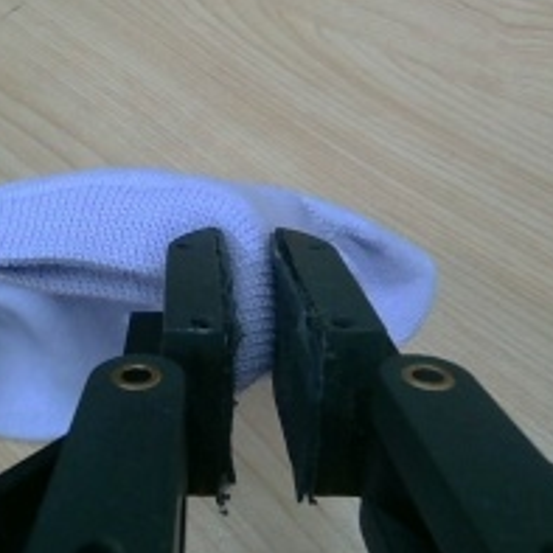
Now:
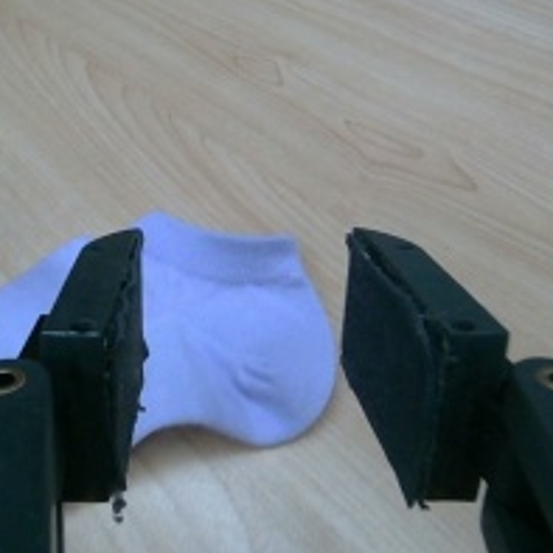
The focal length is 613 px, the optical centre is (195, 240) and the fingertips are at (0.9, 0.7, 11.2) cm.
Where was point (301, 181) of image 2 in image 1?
[433, 55]
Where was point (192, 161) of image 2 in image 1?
[311, 52]
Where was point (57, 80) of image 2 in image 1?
out of view
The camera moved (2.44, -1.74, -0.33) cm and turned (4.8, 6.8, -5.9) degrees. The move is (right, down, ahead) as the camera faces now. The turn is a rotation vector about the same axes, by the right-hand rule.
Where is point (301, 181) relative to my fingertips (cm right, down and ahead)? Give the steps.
In image 1: (433, 55)
Lens distortion: small
With the camera's turn undone = (433, 55) rotated by (-4.8, -6.8, 5.9) degrees = (363, 136)
Shift in x = 363 - 301 = 62 px
Pixels from centre = 363 - 195 = 168 px
Depth = (focal length · move right - pixels from centre · move ahead) / shift = (613 · 2.44 - 168 · (-0.33)) / 62 = (1495.72 - (-55.44)) / 62 = 1551.16 / 62 = 25.0 cm
Right of the camera = (x - centre x) · depth / focal length = (301 - 195) · 25.0 / 613 = 4.3 cm
Down from the camera = (y - centre y) · depth / focal length = (181 - 240) · 25.0 / 613 = -2.4 cm
From the fingertips = (right, down, depth) - fingertips = (4.3, -2.4, 25.0) - (0.9, 0.7, 11.2) = (3.4, -3.1, 13.8) cm
Between the fingers? no
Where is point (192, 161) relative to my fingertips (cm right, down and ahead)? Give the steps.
In image 1: (311, 52)
Lens distortion: small
With the camera's turn undone = (311, 52) rotated by (-4.8, -6.8, 5.9) degrees = (251, 118)
Shift in x = 251 - 192 = 59 px
Pixels from centre = 251 - 195 = 56 px
Depth = (focal length · move right - pixels from centre · move ahead) / shift = (613 · 2.44 - 56 · (-0.33)) / 59 = (1495.72 - (-18.48)) / 59 = 1514.2 / 59 = 25.7 cm
Right of the camera = (x - centre x) · depth / focal length = (192 - 195) · 25.7 / 613 = -0.1 cm
Down from the camera = (y - centre y) · depth / focal length = (161 - 240) · 25.7 / 613 = -3.3 cm
From the fingertips = (right, down, depth) - fingertips = (-0.1, -3.3, 25.7) - (0.9, 0.7, 11.2) = (-1.0, -4.0, 14.5) cm
Between the fingers? no
